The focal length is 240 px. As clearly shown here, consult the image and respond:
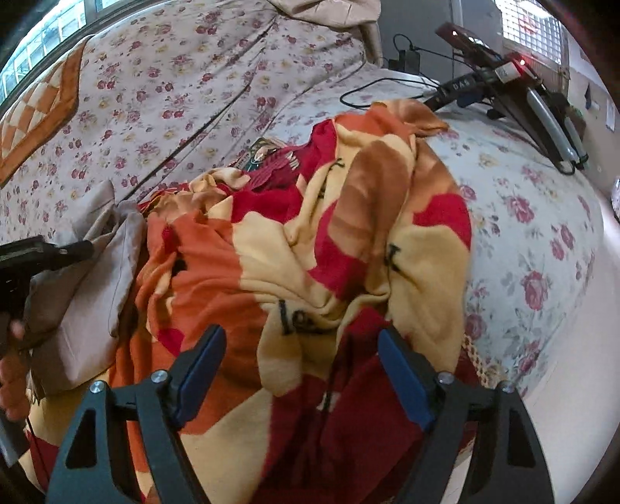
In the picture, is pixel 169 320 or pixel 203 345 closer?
pixel 203 345

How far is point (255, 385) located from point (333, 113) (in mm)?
369

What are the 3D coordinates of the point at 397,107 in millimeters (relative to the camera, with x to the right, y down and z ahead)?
(109, -173, 204)

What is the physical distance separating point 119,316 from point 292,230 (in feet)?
0.585

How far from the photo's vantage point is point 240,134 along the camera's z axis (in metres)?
0.409

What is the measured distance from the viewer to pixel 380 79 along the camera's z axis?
377 millimetres

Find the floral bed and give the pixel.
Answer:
[535,233]

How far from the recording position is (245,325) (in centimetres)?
15.5

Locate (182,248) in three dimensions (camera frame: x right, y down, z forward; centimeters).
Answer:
(-12.2, -1.7, 22.5)

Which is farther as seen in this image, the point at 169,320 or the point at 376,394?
the point at 169,320

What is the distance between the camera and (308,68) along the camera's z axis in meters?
0.408

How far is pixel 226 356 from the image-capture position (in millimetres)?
138

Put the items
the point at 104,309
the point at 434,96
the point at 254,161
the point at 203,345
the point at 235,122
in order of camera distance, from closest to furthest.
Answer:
the point at 203,345
the point at 104,309
the point at 434,96
the point at 254,161
the point at 235,122

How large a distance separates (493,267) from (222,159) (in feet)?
1.519

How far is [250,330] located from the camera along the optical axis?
15.3 centimetres

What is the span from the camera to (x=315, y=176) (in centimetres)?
21.8

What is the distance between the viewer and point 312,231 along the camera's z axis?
0.222 m

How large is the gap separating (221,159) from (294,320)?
1.320 feet
